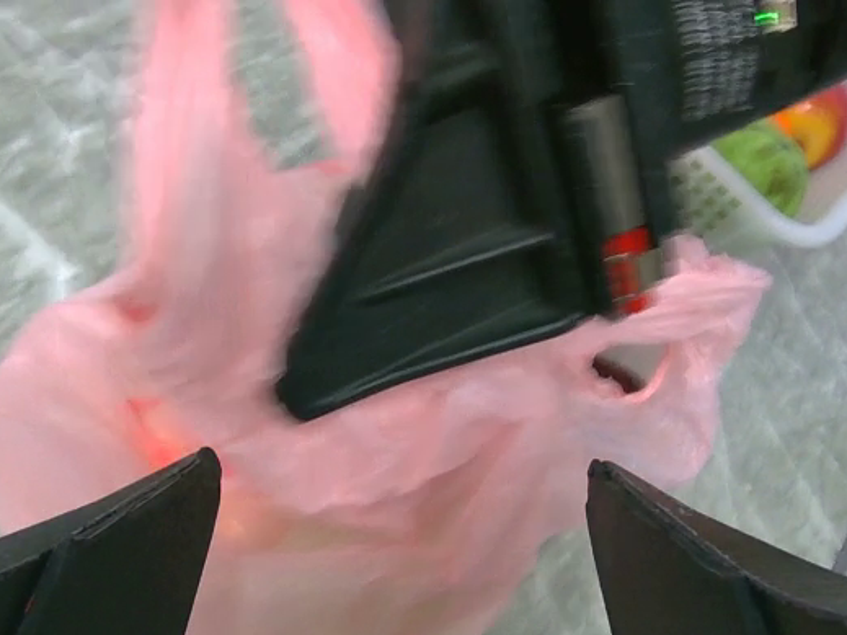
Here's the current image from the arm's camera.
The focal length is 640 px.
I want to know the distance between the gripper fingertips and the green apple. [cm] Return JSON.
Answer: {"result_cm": 33.3}
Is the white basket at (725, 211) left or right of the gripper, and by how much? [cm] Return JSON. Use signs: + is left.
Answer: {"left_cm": -17.6}
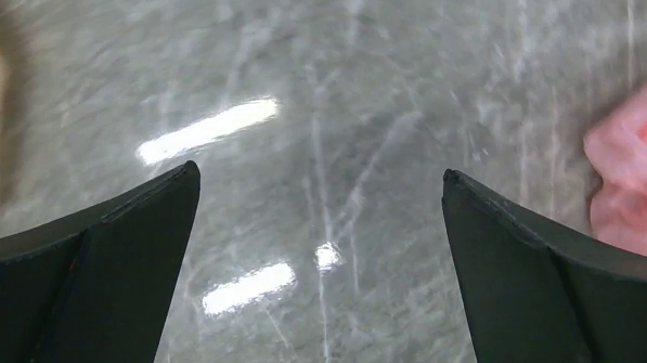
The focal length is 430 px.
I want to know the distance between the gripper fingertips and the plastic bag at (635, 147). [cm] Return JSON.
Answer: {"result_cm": 27.8}
